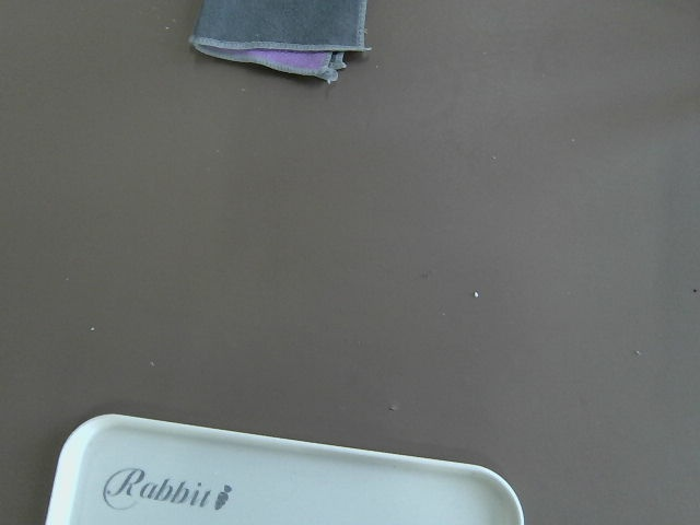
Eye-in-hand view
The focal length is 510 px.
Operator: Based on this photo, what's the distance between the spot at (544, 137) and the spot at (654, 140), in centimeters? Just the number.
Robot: 7.9
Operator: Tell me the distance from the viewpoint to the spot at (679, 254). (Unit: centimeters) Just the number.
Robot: 35.3
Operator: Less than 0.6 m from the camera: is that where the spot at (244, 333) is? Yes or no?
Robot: Yes.
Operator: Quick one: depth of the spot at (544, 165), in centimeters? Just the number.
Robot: 36.9
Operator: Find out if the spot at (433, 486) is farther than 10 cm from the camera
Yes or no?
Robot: Yes.
